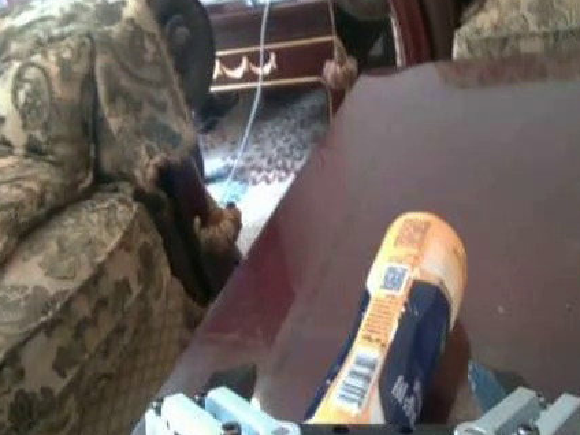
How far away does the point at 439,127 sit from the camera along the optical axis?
559 millimetres

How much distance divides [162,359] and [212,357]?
574mm

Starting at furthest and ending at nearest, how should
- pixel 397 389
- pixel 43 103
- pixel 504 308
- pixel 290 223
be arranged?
pixel 43 103 > pixel 290 223 > pixel 504 308 > pixel 397 389

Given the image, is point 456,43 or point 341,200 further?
point 456,43

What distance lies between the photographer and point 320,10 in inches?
49.92

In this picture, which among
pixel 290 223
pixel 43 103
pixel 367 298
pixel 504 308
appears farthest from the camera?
pixel 43 103

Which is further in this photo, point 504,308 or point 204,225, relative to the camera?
point 204,225

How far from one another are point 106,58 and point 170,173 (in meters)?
0.19

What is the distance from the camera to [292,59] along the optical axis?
1.39m

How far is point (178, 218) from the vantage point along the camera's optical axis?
92.3cm

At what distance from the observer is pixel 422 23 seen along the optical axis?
3.563 ft

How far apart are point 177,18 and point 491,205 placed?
0.74 m

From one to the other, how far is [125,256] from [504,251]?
601 mm

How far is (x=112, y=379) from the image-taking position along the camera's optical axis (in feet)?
2.54

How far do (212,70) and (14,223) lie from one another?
1.543 feet

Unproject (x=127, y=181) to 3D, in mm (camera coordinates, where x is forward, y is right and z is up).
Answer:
(854, -293, 50)

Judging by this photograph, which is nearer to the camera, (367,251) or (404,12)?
(367,251)

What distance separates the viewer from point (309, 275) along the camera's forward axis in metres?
0.42

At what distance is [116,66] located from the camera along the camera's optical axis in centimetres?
84.3

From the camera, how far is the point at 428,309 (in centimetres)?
26.8

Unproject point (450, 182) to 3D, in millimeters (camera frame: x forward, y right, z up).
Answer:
(466, 175, 29)

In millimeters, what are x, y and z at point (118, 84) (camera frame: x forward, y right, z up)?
(842, -305, 180)

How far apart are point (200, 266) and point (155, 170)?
21.1cm
